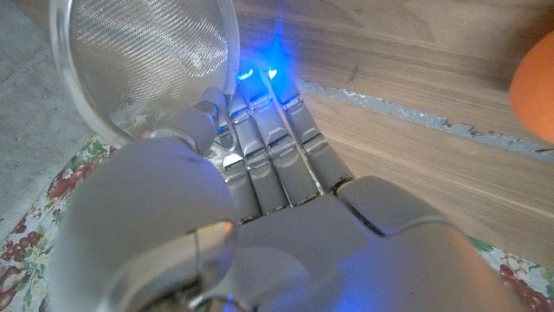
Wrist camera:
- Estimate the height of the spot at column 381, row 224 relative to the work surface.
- ~16.2 cm
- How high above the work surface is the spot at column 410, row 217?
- ~15.7 cm
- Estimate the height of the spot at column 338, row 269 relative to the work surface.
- ~18.0 cm
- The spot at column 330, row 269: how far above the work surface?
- ~18.1 cm
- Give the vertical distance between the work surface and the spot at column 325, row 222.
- ~16.8 cm
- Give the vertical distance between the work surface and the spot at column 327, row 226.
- ~16.9 cm
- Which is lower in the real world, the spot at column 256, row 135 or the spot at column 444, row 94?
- the spot at column 444, row 94
